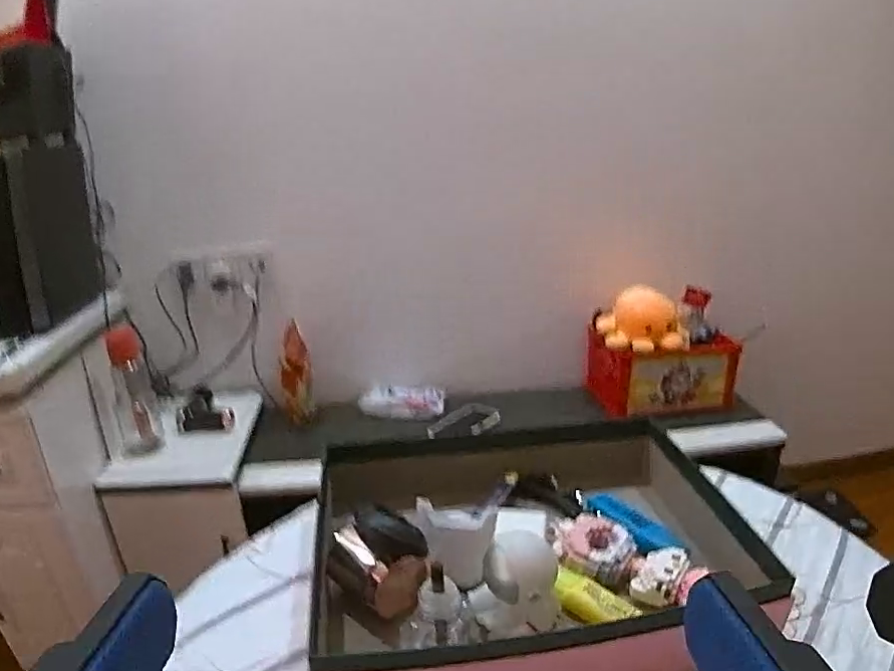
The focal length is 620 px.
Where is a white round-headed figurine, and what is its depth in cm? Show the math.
Location: (520, 565)
Edges: (485, 580), (555, 580)
Apparent size = 555 − 485 = 70 px
Physical size ≈ 4.0 cm
Distance from the camera = focal length × physical size / apparent size = 620 × 4.0 / 70 = 35.4 cm
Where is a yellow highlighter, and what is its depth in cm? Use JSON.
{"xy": [581, 597], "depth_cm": 36.9}
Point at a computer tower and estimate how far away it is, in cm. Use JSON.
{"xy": [35, 252], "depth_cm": 97.4}
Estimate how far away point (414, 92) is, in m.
1.235
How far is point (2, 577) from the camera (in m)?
0.985
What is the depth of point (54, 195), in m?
1.027
